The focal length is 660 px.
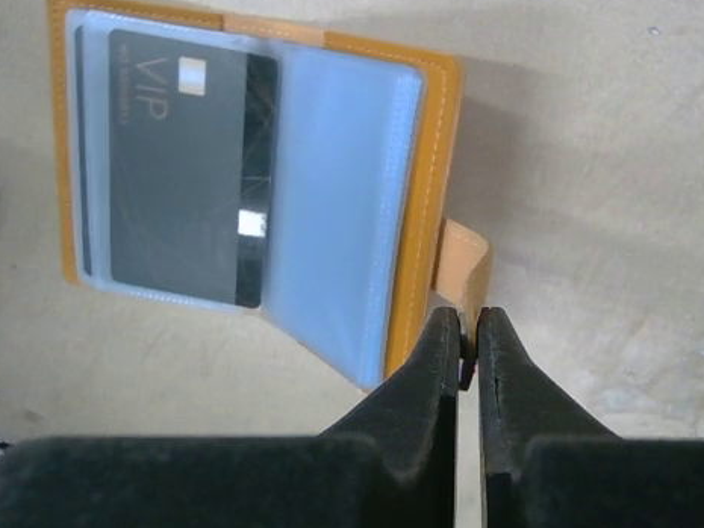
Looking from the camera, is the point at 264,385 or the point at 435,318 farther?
the point at 264,385

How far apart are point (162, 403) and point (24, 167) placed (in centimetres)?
10.3

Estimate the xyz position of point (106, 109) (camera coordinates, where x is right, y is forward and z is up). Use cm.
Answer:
(-7.6, 22.7, 4.9)

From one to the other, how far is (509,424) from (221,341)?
19.5 centimetres

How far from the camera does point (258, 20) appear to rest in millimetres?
216

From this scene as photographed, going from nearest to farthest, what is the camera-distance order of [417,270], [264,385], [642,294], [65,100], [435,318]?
[435,318], [417,270], [642,294], [65,100], [264,385]

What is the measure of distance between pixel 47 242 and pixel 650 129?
0.223m

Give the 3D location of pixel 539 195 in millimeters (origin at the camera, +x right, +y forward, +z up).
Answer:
(61, 206, 22)

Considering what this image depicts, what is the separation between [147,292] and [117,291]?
11 millimetres

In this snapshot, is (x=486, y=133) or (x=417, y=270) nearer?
(x=417, y=270)

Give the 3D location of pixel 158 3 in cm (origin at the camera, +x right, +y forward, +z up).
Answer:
(-6.2, 22.8, 8.5)

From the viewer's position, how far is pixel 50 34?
0.239m

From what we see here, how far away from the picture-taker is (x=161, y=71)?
217mm

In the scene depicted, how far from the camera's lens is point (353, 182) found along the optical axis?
192 mm

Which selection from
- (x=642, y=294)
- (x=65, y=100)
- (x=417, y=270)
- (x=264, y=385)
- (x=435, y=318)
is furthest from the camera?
(x=264, y=385)

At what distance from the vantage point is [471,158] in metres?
0.209

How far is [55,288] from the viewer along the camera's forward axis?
0.917ft

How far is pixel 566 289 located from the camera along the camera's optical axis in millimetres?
212

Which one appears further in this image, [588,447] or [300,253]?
[300,253]

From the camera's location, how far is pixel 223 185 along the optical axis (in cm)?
22.4

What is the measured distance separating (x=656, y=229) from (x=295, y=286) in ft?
0.385

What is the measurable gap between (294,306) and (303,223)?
0.029 metres

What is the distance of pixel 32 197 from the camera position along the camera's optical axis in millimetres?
269
